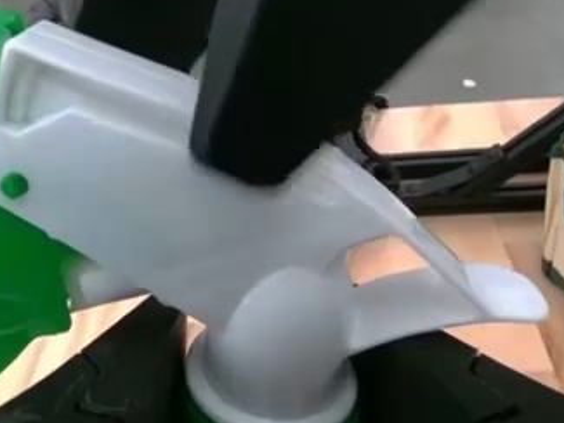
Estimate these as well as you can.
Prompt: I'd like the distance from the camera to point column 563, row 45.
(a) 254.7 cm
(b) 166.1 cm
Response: (a) 254.7 cm

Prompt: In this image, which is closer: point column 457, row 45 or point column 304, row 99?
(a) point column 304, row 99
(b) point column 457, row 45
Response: (a) point column 304, row 99

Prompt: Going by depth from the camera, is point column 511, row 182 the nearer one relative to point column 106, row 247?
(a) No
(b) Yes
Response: (a) No

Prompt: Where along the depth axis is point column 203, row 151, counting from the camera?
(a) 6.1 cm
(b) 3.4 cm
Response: (a) 6.1 cm

